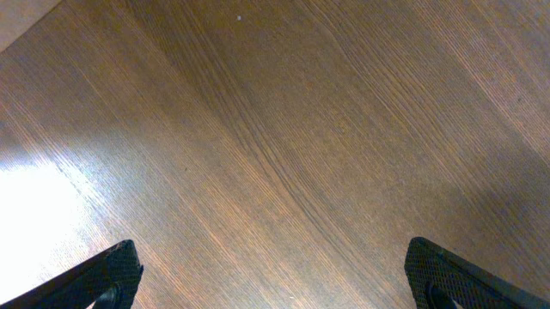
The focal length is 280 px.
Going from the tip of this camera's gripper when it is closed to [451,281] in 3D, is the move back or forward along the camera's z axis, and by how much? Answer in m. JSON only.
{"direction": "back", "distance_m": 0.023}

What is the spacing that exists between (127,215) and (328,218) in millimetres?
254

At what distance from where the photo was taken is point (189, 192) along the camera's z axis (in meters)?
0.350

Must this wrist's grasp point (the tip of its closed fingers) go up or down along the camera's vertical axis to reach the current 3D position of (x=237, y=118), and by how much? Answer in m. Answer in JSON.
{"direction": "up", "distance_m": 0.080}

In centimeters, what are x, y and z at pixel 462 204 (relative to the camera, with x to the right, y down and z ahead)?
(23.0, 6.1, 34.1)

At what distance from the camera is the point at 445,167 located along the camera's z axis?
1.120 ft

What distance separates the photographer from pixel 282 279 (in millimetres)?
347

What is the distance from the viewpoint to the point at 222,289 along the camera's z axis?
1.145 ft

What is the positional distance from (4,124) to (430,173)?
54.4 cm

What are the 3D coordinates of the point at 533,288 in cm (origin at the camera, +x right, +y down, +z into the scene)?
(31.4, 16.3, 33.9)

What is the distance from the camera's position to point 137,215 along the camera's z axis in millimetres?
352

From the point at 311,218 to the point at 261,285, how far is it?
105 mm

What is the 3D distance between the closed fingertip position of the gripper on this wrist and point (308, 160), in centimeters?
25.6

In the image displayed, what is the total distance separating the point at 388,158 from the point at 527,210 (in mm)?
182

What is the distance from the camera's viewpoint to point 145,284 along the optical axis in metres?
0.352

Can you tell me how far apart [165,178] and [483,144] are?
15.64 inches

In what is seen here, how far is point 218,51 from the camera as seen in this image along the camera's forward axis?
350 mm

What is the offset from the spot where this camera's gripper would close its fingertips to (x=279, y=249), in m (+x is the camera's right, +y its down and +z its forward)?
(0.005, 0.083, 0.252)

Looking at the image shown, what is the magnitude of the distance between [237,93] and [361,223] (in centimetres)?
22.3

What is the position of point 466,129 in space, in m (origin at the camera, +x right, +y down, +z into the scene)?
(0.234, -0.032, 0.341)

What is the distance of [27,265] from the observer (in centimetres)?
35.6

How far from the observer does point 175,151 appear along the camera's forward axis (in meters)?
0.351
